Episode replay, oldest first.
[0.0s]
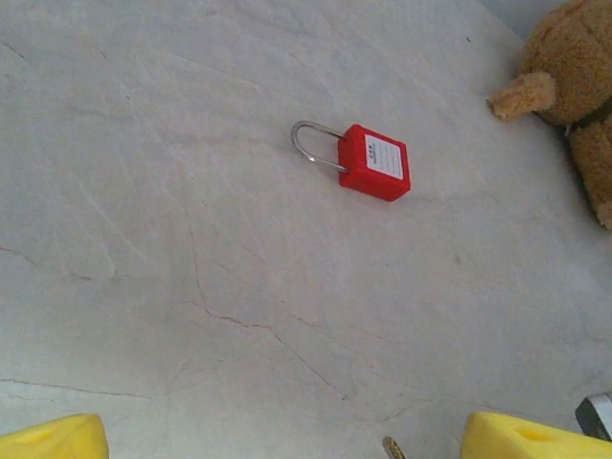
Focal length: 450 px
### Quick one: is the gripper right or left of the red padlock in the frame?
left

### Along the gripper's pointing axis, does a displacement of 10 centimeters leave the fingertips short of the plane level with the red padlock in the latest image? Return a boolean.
true

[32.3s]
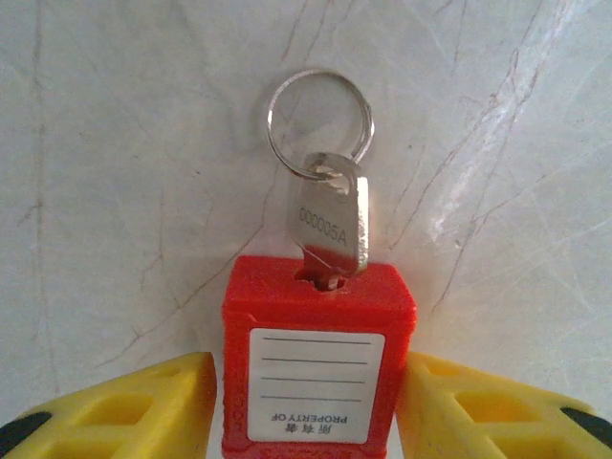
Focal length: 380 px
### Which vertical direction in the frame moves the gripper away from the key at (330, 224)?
down

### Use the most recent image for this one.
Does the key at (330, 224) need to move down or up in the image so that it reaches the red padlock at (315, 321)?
down

